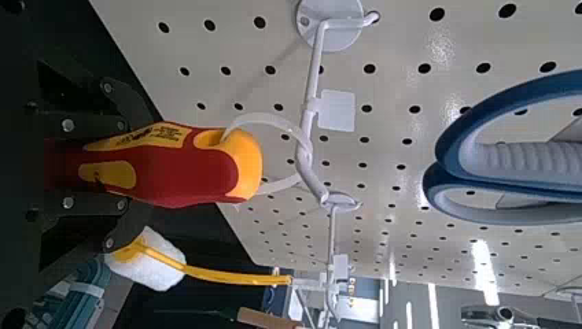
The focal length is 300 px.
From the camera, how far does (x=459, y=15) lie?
13.6 cm

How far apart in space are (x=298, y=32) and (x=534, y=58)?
118 mm

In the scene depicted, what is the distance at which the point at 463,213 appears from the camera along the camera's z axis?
0.115m

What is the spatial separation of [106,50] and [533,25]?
0.250 metres

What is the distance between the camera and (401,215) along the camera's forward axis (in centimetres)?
28.3

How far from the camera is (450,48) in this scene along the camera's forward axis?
14.9 cm

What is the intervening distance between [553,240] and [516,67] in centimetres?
21.2

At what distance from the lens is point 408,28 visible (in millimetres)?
145

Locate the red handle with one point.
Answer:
[172,165]

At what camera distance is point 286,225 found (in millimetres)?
342

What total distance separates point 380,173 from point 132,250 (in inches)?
8.15

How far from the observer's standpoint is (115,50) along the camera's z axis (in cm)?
20.4

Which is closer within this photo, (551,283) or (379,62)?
(379,62)

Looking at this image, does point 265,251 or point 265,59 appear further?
point 265,251

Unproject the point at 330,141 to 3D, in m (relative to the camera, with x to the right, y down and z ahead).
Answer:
(0.027, -0.019, 0.219)

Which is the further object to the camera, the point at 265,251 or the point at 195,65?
the point at 265,251

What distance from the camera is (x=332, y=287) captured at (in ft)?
0.776

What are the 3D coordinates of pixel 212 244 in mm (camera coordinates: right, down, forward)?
(-145, 138, 535)
